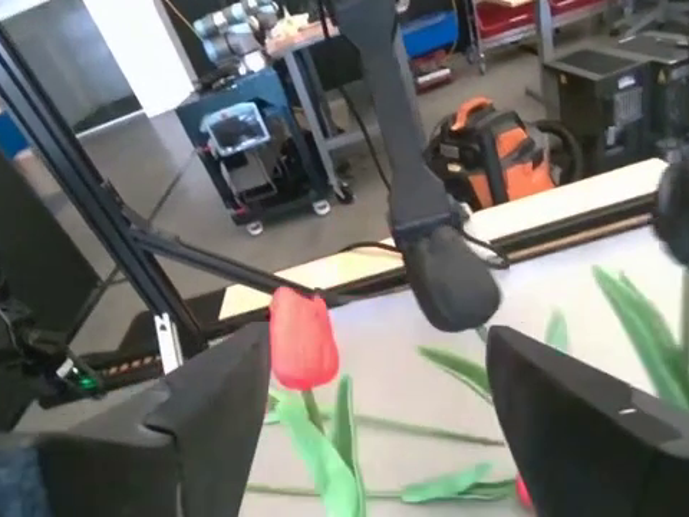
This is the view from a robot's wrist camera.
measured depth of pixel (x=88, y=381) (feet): 2.4
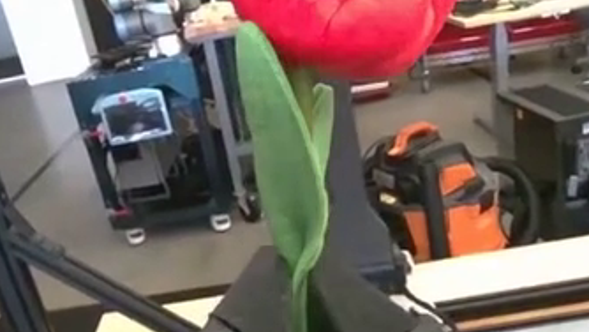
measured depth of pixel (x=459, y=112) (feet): 11.6
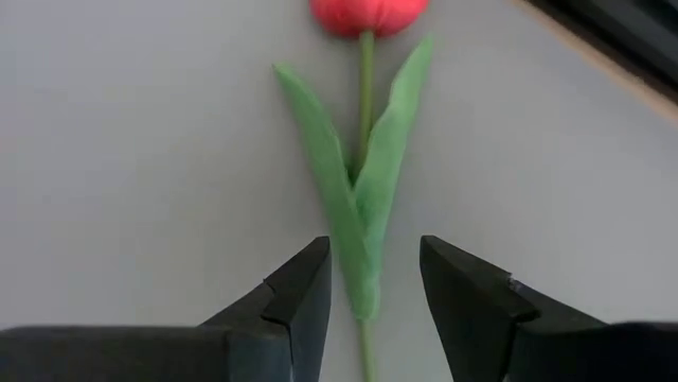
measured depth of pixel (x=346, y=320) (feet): 0.5
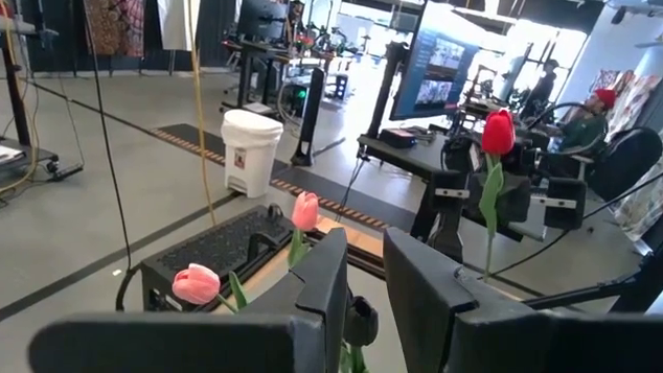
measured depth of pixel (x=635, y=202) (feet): 12.4
